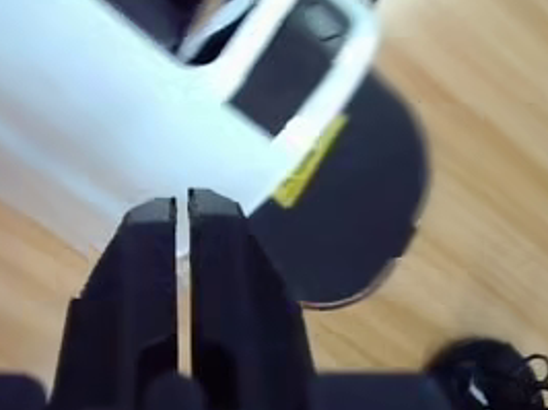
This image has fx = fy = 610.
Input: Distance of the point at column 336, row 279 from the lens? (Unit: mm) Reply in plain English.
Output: The point at column 336, row 279 lies at roughly 241 millimetres from the camera.
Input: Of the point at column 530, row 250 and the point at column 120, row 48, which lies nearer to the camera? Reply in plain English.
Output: For the point at column 530, row 250 versus the point at column 120, row 48, closer to the camera is the point at column 120, row 48.
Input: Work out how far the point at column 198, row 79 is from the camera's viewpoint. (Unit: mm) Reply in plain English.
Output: Seen from the camera, the point at column 198, row 79 lies at a depth of 173 millimetres.
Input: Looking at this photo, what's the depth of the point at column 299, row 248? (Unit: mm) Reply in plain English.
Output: The estimated depth of the point at column 299, row 248 from the camera is 236 millimetres.
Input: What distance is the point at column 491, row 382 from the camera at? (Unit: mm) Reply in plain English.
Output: Along the camera's viewing axis, the point at column 491, row 382 is 462 millimetres out.
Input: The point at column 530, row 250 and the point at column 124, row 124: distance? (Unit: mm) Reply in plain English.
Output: distance from the point at column 530, row 250 to the point at column 124, row 124 is roughly 410 millimetres
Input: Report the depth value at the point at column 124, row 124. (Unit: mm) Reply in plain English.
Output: In camera coordinates, the point at column 124, row 124 has a depth of 182 millimetres.
